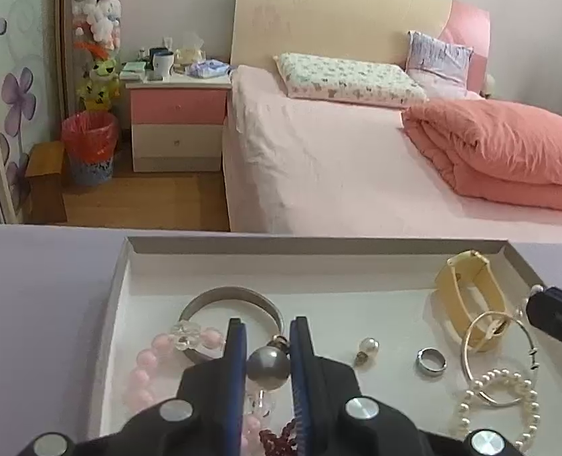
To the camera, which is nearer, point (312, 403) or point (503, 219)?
point (312, 403)

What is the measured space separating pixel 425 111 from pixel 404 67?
857 mm

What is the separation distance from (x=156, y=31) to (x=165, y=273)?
6.322 feet

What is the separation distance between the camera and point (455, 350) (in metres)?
0.266

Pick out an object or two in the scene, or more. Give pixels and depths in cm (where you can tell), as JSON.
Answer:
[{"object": "white pearl bracelet", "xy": [498, 404]}, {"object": "silver ring", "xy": [431, 364]}, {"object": "white tray", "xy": [126, 277], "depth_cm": 26.2}, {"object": "grey bangle", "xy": [225, 295]}, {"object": "pearl earring", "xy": [367, 350], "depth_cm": 25.3}, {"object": "pink bead bracelet", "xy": [150, 370]}]

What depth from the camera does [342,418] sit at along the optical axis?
0.077 metres

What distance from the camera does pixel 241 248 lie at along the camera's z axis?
297mm

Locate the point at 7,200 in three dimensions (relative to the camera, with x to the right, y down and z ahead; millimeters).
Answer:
(-1019, -104, 1285)

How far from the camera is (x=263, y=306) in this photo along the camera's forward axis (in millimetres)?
274

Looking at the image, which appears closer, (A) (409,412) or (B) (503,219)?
(A) (409,412)

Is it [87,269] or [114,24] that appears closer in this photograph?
[87,269]

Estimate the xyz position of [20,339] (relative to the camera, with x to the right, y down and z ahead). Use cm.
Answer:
(-17.0, 7.3, 22.2)

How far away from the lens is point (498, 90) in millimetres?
2329

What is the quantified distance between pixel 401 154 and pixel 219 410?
136.9 centimetres

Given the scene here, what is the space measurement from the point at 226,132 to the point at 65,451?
175.1 cm

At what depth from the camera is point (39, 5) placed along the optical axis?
4.550 feet

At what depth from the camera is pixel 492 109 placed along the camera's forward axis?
1225mm

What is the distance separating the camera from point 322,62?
72.75 inches
